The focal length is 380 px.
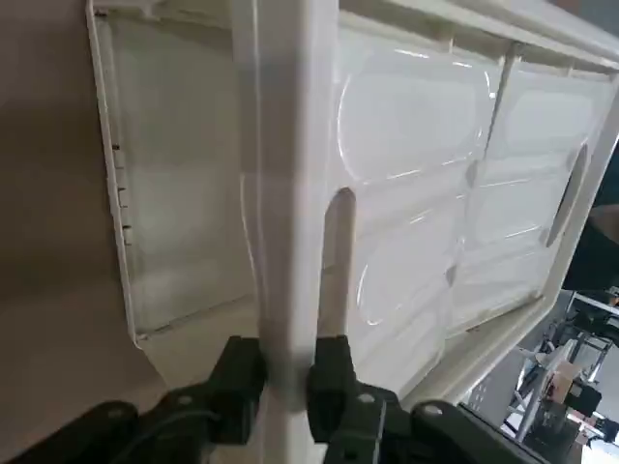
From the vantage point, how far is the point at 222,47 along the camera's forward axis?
12.28 inches

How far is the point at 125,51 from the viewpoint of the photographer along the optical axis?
0.879ft

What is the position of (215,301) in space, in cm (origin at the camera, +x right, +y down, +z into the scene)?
(-10.3, 6.9, 39.4)

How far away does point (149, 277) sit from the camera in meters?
0.339

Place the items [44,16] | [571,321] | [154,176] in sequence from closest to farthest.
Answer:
[44,16] < [154,176] < [571,321]

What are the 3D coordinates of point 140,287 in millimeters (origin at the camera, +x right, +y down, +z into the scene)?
(-155, 47, 336)

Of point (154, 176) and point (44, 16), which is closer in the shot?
point (44, 16)

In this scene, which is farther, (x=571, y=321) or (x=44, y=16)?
(x=571, y=321)

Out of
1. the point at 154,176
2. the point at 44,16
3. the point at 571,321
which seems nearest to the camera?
the point at 44,16

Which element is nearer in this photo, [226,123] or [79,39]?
[79,39]

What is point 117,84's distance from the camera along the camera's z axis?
0.892 ft

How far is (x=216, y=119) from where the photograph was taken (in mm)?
329

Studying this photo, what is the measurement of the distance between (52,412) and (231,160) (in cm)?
27.1

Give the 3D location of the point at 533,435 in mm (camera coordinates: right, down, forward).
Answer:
(1755, 1587, 2945)

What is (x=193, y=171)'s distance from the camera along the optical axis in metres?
0.332

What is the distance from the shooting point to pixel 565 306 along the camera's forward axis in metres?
4.051

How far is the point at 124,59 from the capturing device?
27.0 cm

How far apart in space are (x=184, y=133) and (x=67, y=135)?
0.085m

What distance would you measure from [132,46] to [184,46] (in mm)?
39

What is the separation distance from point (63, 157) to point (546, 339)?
15.924ft

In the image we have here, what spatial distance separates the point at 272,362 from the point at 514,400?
3.868 meters

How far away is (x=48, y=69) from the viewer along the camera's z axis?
0.245 metres
